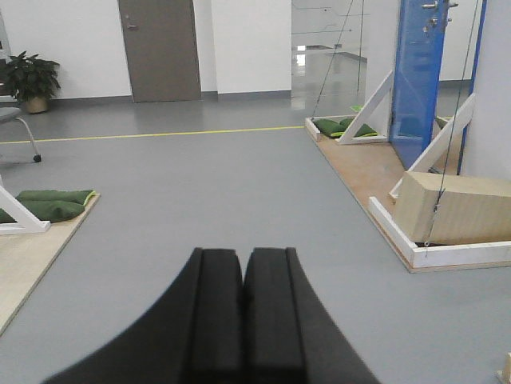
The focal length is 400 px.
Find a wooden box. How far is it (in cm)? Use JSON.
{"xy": [474, 210], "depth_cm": 158.7}
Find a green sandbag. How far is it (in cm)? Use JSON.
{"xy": [57, 211], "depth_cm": 209.8}
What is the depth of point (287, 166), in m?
2.779
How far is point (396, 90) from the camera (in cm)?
290.8
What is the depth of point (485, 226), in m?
1.616
